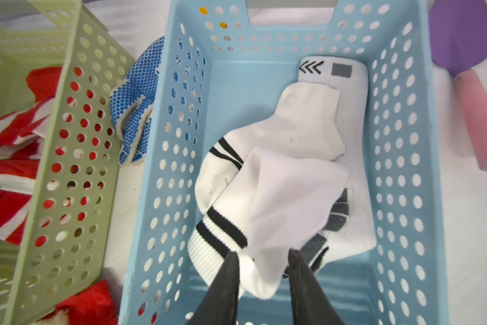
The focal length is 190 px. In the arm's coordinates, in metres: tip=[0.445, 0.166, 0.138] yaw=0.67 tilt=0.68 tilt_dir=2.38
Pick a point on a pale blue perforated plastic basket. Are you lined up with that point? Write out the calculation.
Pale blue perforated plastic basket: at (178, 164)
Going straight down, the gripper lands at: (269, 242)
Offset right in the image ≈ -0.090 m
Offset up in the image ≈ 0.057 m
Image right, in the arm's axes = (cos(yaw), sin(yaw)) = (cos(0.67), sin(0.67)) = (0.784, 0.621)
Image up, in the arm's axes = (-sin(yaw), cos(yaw)) = (-0.621, 0.784)
Move = offset right × image right + offset up × image up = -0.090 × (0.784, 0.621) + 0.057 × (-0.621, 0.784) = (-0.106, -0.011) m
New position = tip + move = (0.445, 0.166) + (-0.106, -0.011) = (0.339, 0.155) m
Distance to move = √((-0.106)² + (-0.011)²) = 0.107 m
Lined up (within 0.02 m)? 0.107 ≥ 0.02, so no
